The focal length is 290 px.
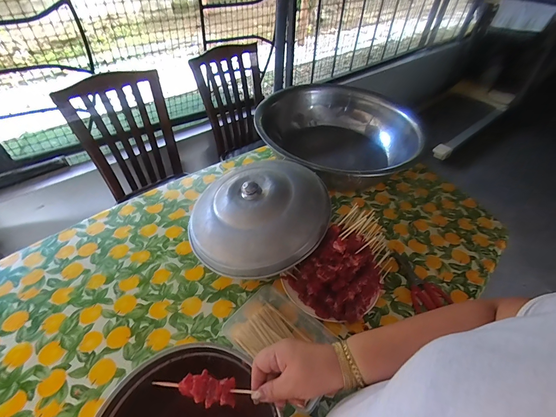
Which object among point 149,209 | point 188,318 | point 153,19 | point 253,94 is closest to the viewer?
point 188,318

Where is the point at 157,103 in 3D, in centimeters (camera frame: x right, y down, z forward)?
(-55.2, -47.9, 131.3)

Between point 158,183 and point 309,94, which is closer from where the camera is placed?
point 309,94

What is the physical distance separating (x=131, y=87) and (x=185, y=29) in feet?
1.35

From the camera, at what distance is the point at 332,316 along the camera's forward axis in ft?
2.17

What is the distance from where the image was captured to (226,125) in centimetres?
164.2

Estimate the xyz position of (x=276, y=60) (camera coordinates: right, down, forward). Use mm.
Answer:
(-8, -965, 1871)

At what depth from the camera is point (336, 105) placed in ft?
4.06

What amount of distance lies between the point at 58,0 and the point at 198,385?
1.38 meters

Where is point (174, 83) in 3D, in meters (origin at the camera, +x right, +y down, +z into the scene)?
(-0.549, -0.662, 1.524)

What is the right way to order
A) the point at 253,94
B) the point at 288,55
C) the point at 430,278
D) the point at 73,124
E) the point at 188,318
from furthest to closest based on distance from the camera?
the point at 288,55
the point at 253,94
the point at 73,124
the point at 430,278
the point at 188,318

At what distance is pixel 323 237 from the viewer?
67.5 centimetres

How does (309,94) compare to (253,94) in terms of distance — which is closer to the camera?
(309,94)

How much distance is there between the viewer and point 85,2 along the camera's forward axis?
1.10 meters

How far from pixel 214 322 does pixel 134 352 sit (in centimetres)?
17.2

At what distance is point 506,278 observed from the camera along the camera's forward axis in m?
1.98

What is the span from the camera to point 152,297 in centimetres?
70.0

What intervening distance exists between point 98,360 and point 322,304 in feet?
1.60

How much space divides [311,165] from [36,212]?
1.24m

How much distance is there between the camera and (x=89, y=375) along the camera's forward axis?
0.57 m

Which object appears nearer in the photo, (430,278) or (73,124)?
(430,278)

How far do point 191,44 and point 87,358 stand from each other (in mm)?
1399

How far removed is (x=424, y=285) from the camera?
75.8 centimetres
